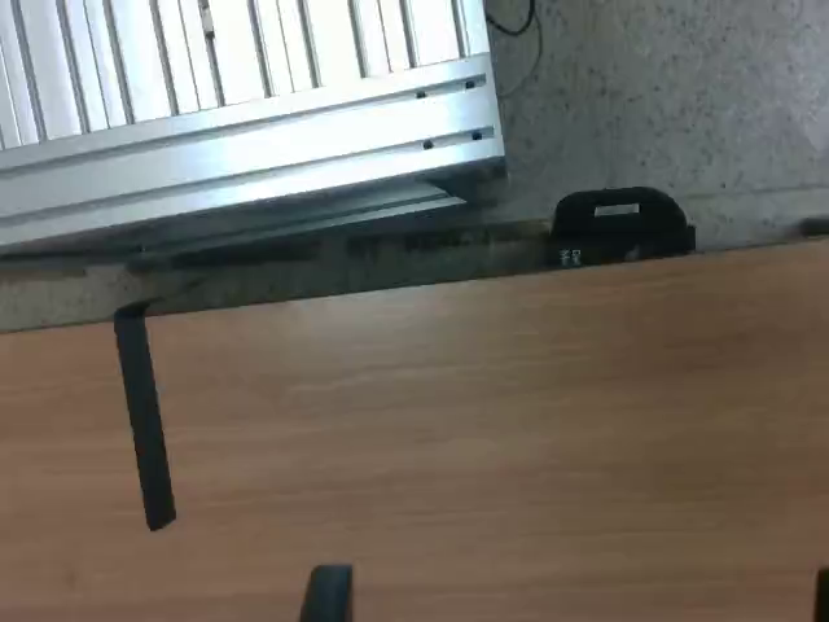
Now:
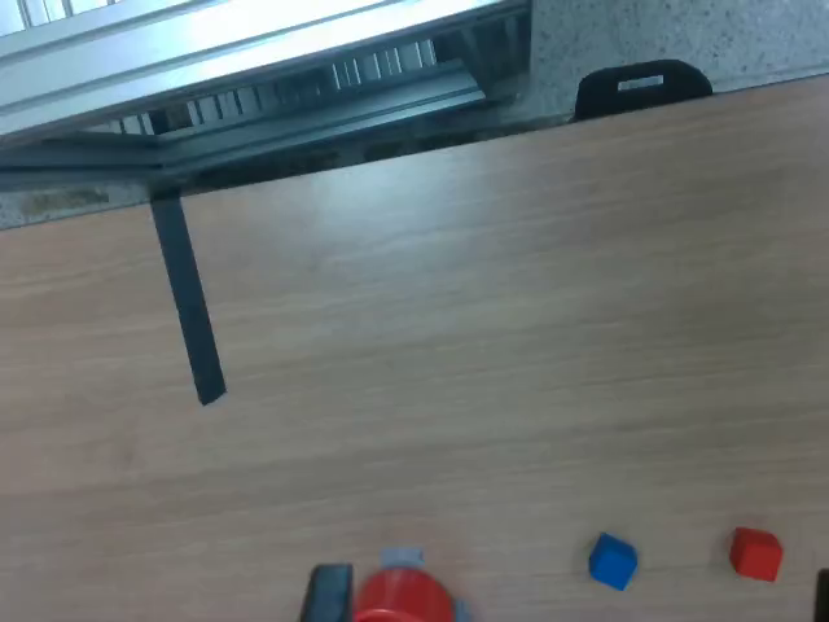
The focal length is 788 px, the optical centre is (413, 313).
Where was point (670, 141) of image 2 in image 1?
[644, 295]
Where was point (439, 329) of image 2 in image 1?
[404, 467]
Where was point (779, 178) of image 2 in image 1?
[752, 338]
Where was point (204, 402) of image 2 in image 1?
[152, 528]
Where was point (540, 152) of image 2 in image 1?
[514, 295]
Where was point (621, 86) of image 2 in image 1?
[598, 211]
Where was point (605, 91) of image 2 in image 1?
[583, 215]
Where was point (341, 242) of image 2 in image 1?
[307, 372]
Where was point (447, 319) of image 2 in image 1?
[412, 457]
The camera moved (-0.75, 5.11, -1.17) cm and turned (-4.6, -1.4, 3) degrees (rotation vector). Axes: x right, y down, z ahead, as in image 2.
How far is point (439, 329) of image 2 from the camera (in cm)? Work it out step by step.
Same point in image 1: (404, 467)
Lens distortion: small
With the camera's turn undone = (404, 467) rotated by (4.6, 1.4, -3) degrees = (430, 402)
Parallax in y = 402 - 329 = 73 px
Pixels from centre = 402 - 313 = 89 px
Depth = (focal length * move down - pixels from centre * move ahead) / parallax = (788 * 5.11 - 89 * (-1.17)) / 73 = (4026.68 - (-104.13)) / 73 = 4130.81 / 73 = 56.6 cm
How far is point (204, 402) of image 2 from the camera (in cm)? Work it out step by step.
Same point in image 1: (152, 528)
Lens distortion: small
With the camera's turn undone = (152, 528) rotated by (4.6, 1.4, -3) degrees = (188, 472)
Parallax in y = 472 - 402 = 70 px
Pixels from centre = 472 - 313 = 159 px
Depth = (focal length * move down - pixels from centre * move ahead) / parallax = (788 * 5.11 - 159 * (-1.17)) / 70 = (4026.68 - (-186.03)) / 70 = 4212.71 / 70 = 60.2 cm
